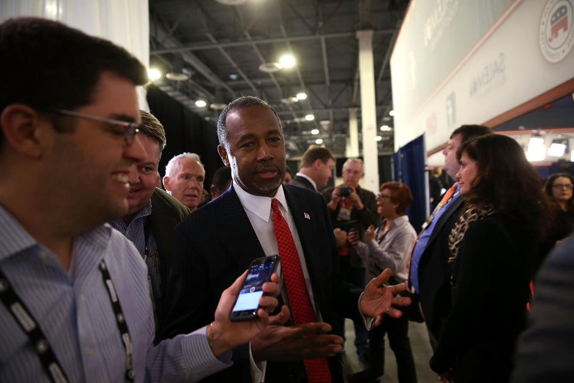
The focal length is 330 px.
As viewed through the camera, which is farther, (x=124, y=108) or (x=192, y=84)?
(x=192, y=84)

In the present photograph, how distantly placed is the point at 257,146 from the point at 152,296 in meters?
0.82

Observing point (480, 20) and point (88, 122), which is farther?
point (480, 20)

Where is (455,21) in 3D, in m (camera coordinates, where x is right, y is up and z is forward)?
(1.94, 1.95, 3.80)

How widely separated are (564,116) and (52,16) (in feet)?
11.8

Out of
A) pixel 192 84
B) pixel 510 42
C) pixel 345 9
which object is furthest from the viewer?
pixel 192 84

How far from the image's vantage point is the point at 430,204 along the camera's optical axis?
685cm

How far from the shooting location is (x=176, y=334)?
1.22 meters

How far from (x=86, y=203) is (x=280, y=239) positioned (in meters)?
0.82

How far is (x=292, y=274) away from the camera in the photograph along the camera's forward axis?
1.39 m

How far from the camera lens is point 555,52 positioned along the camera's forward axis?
7.42ft

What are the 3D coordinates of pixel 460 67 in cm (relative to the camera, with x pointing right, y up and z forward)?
(205, 147, 393)

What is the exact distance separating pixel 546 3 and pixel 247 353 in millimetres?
2951

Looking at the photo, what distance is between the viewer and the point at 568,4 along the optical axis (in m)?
2.07

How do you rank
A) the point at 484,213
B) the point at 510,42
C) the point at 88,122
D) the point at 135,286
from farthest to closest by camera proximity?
the point at 510,42, the point at 484,213, the point at 135,286, the point at 88,122

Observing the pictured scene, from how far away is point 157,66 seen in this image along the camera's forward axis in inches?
399

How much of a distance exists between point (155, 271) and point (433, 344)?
169cm

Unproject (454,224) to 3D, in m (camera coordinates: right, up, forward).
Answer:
(1.04, -0.20, 2.07)

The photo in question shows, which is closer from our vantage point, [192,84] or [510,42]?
[510,42]

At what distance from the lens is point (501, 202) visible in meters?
1.62

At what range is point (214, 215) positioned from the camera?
55.7 inches

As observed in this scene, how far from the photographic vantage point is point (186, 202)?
2742mm

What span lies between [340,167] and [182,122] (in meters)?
11.2
